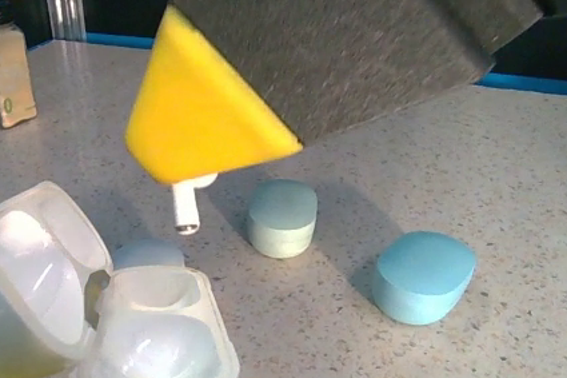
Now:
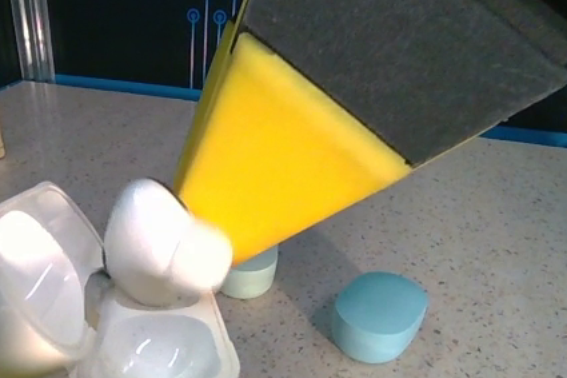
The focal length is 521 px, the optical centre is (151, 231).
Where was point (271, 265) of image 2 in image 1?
[309, 224]
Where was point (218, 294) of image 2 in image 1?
[253, 256]
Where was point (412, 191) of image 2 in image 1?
[460, 149]
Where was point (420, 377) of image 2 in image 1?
[466, 340]
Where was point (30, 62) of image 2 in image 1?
[60, 20]
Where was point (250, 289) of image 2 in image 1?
[287, 248]
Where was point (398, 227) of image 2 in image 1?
[444, 187]
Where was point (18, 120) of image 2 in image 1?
[49, 80]
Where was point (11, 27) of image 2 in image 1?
out of view
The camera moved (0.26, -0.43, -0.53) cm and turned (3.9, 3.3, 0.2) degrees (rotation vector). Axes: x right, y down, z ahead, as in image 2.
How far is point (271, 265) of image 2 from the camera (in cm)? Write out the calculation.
In image 1: (309, 224)
Lens distortion: small
Without the rotation = (309, 224) rotated by (-3.9, -3.3, -0.2) degrees = (277, 259)
Parallax in x = 277 − 271 = 6 px, too small to triangulate
Estimated depth ≈ 31.0 cm
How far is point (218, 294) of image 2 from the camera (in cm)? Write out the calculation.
In image 1: (253, 256)
Lens distortion: small
Without the rotation = (253, 256) rotated by (-3.9, -3.3, -0.2) degrees = (223, 291)
Parallax in x = 223 − 218 = 5 px, too small to triangulate
Estimated depth ≈ 32.6 cm
